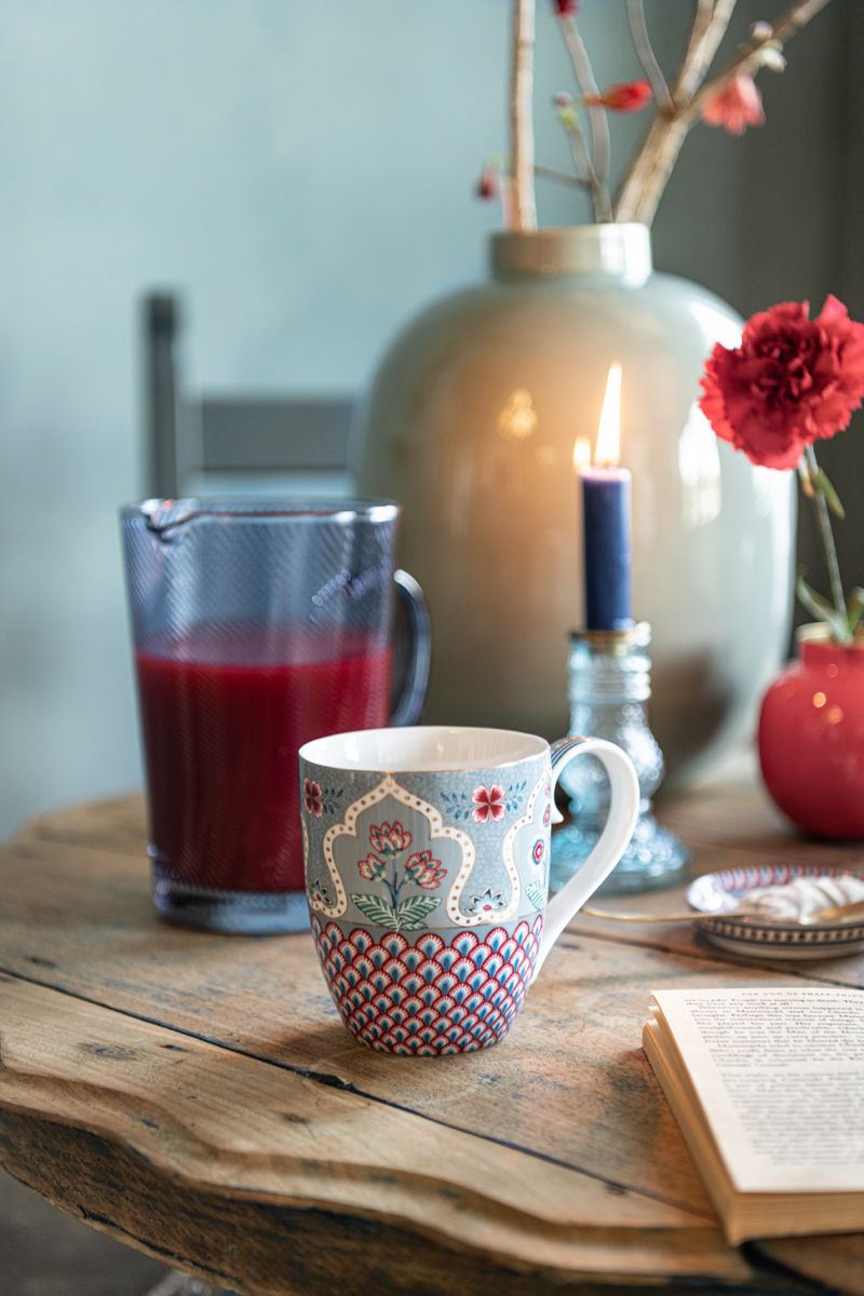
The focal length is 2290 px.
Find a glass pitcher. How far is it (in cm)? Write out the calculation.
Position in the image: (257, 686)
Edges: (210, 927), (292, 503)
Size in the image = sqrt((292 - 210)^2 + (927 - 503)^2) = 432 px
Real size ≈ 17.8 cm
Depth = focal length * real size / size in the image = 2290 * 17.8 / 432 = 94.4 cm
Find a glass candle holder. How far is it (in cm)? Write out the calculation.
Position in the image: (586, 783)
Edges: (608, 630), (623, 889)
Size in the image = sqrt((623 - 608)^2 + (889 - 630)^2) = 259 px
Real size ≈ 11.3 cm
Depth = focal length * real size / size in the image = 2290 * 11.3 / 259 = 99.9 cm
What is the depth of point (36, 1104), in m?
0.79
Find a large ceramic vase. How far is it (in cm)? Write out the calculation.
Position in the image: (522, 493)
Edges: (495, 235), (686, 772)
Size in the image = sqrt((686 - 495)^2 + (772 - 235)^2) = 570 px
Real size ≈ 27.0 cm
Depth = focal length * real size / size in the image = 2290 * 27.0 / 570 = 108.5 cm
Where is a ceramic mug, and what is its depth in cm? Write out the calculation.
Position in the image: (442, 875)
Edges: (377, 1049), (499, 730)
Size in the image = sqrt((499 - 377)^2 + (1049 - 730)^2) = 342 px
Real size ≈ 11.9 cm
Depth = focal length * real size / size in the image = 2290 * 11.9 / 342 = 79.7 cm
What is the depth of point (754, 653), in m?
1.12
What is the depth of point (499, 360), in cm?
107.9
